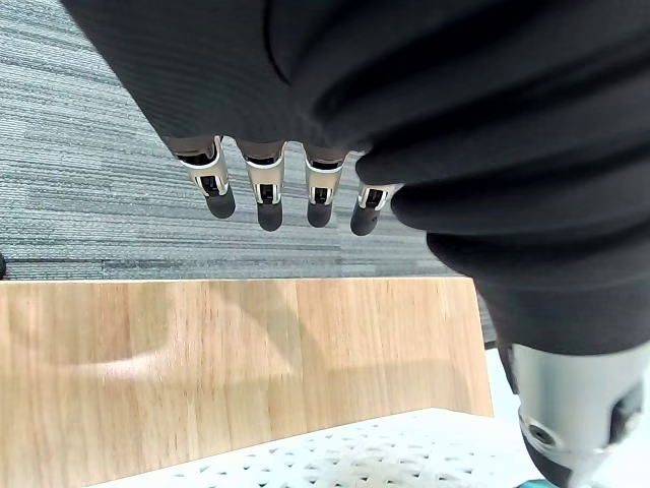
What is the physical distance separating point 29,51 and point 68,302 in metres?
0.689

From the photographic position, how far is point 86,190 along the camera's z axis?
51.0 cm

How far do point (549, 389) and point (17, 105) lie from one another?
75.2 cm

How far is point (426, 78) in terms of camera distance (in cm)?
4.3

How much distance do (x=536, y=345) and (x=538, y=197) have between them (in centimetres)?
3.8

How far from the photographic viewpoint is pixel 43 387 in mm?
114

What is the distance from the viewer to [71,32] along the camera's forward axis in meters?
0.543

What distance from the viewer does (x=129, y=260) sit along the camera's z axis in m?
0.521

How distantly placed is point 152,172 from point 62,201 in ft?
0.468

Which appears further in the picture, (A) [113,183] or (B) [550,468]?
(A) [113,183]

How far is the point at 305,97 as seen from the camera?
0.181 feet

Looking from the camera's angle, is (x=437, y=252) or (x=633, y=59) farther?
(x=437, y=252)

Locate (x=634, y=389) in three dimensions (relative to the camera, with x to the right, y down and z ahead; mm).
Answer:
(64, 29, 65)

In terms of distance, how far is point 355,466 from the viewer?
0.358 ft

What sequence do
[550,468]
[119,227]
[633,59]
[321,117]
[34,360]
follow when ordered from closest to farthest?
[633,59] < [321,117] < [550,468] < [34,360] < [119,227]

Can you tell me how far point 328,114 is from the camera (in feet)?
0.184

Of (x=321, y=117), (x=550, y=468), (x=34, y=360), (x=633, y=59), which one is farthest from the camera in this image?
(x=34, y=360)

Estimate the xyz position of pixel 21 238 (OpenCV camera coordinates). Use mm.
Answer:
(-471, -25, 458)

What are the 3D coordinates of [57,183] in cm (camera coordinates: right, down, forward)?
(-44.7, -11.5, 49.3)

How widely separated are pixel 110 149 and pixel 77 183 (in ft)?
0.262

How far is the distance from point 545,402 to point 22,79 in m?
0.779

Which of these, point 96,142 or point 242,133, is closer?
point 242,133

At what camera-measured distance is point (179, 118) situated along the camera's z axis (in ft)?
0.227
